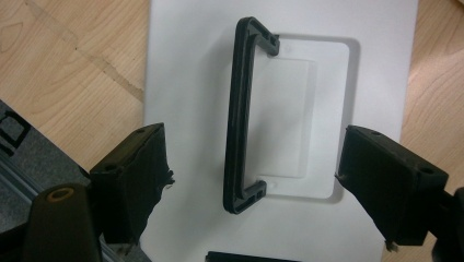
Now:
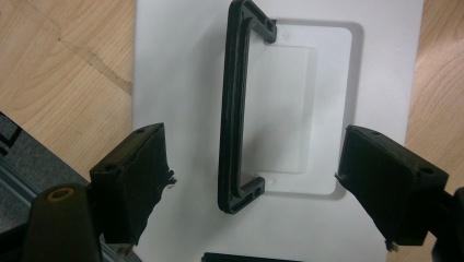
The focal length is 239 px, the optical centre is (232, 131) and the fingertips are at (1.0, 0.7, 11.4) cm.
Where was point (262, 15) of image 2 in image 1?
[266, 32]
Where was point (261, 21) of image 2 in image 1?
[265, 37]
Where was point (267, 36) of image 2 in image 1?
[270, 50]
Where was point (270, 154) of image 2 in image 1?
[272, 158]
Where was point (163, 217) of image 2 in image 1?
[169, 216]
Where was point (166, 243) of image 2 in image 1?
[171, 242]
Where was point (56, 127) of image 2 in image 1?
[70, 130]
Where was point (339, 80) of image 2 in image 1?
[337, 90]
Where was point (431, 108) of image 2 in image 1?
[425, 118]
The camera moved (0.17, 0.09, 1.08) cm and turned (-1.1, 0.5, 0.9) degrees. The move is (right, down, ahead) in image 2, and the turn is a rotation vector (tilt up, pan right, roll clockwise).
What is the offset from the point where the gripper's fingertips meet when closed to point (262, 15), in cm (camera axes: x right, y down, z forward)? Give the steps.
Same point in image 1: (266, 32)
Lens distortion: small
With the camera's turn undone = (266, 32) rotated by (1.1, -0.5, -0.9) degrees = (263, 26)
Disparity in y = 26 − 15 = 11 px
Pixels from centre = 26 − 131 = -105 px
Depth = (focal length × move down − pixels from centre × move ahead) / disparity = (239 × 0.09 − (-105) × 1.08) / 11 = (21.51 − (-113.4)) / 11 = 134.91 / 11 = 12.3 cm
Right of the camera = (x − centre x) × depth / focal length = (262 − 232) × 12.3 / 239 = 1.5 cm
Down from the camera = (y − centre y) × depth / focal length = (15 − 131) × 12.3 / 239 = -6.0 cm
Offset = (right, down, depth) − fingertips = (1.5, -6.0, 12.3) − (1.0, 0.7, 11.4) = (0.5, -6.7, 0.9) cm
Would closing now pinch that exact spot? no
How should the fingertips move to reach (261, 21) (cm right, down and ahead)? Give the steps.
Same point in image 1: (265, 37)
Lens distortion: small
With the camera's turn undone = (265, 37) rotated by (1.1, -0.5, -0.9) degrees = (262, 31)
Disparity in y = 31 − 21 = 10 px
Pixels from centre = 31 − 131 = -100 px
Depth = (focal length × move down − pixels from centre × move ahead) / disparity = (239 × 0.09 − (-100) × 1.08) / 10 = (21.51 − (-108)) / 10 = 129.51 / 10 = 13.0 cm
Right of the camera = (x − centre x) × depth / focal length = (261 − 232) × 13.0 / 239 = 1.6 cm
Down from the camera = (y − centre y) × depth / focal length = (21 − 131) × 13.0 / 239 = -6.0 cm
Offset = (right, down, depth) − fingertips = (1.6, -6.0, 13.0) − (1.0, 0.7, 11.4) = (0.6, -6.7, 1.6) cm
Would closing now pinch that exact spot? no
